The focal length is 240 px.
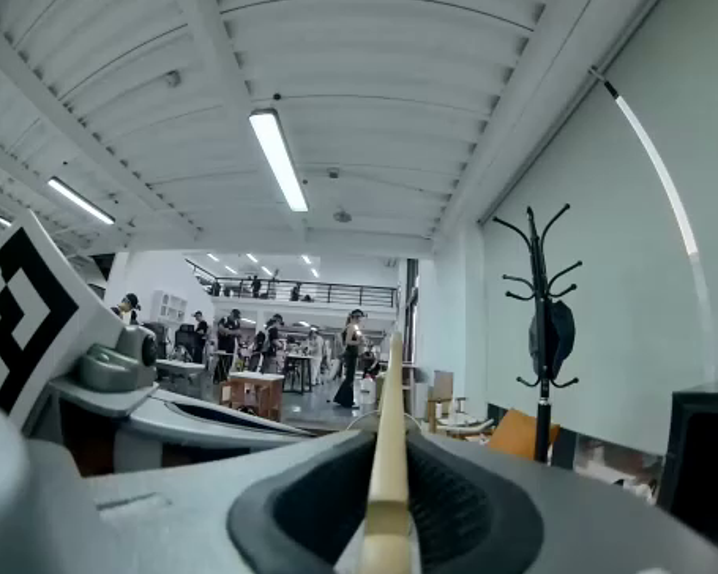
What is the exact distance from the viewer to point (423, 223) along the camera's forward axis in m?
3.168

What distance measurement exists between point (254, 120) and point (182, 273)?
16.888 feet

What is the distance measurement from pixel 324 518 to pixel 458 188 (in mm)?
2770

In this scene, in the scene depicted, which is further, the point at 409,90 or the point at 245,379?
the point at 245,379

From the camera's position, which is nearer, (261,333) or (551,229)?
(551,229)

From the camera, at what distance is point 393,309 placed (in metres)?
4.388

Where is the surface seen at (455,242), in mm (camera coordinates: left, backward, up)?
(-1110, -2633, 544)

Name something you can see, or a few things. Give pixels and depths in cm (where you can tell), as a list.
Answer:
- coat stand [549,327]: 67.1 cm
- hanger [384,519]

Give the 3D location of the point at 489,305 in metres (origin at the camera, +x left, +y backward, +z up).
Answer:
(-1.243, -2.056, -0.156)

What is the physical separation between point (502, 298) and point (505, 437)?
1.184 meters

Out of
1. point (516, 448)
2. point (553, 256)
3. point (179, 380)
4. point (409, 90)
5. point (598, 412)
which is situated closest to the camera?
point (598, 412)

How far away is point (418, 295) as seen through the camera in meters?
3.977

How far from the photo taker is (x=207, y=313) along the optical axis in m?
5.050

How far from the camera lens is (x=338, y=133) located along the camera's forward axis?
1960mm

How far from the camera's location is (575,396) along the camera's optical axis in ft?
2.800

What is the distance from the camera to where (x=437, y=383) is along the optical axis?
2744 millimetres

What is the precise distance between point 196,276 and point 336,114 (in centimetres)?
504.1

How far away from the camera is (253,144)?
2096mm
